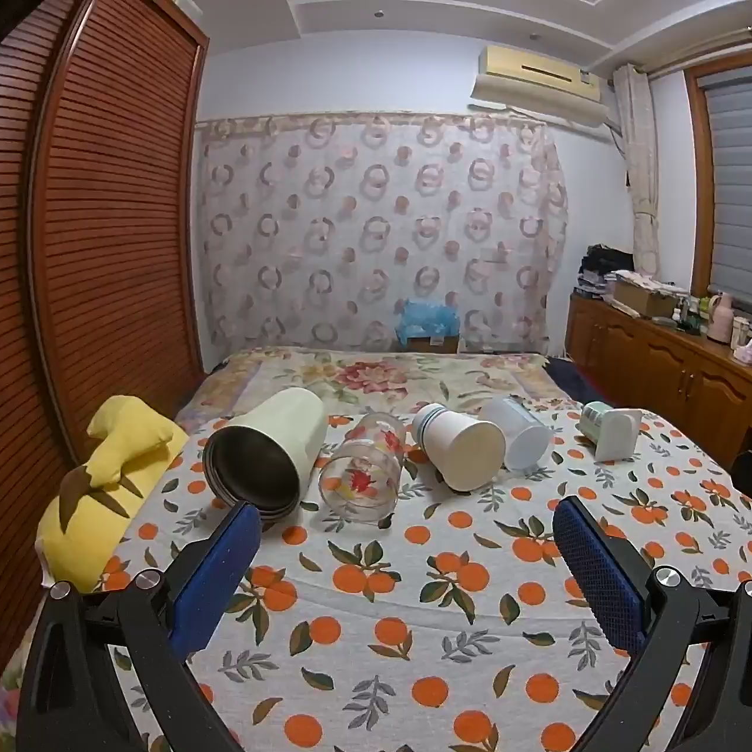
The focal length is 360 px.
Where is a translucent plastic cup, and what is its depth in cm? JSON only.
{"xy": [515, 433], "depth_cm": 34.6}
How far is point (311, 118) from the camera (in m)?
1.62
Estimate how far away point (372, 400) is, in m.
1.15
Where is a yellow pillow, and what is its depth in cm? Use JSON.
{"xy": [107, 488], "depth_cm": 39.2}
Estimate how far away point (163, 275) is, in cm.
93.6
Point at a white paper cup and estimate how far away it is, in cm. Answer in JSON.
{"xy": [460, 447], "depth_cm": 31.3}
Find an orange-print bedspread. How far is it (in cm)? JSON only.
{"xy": [407, 618], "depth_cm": 20.8}
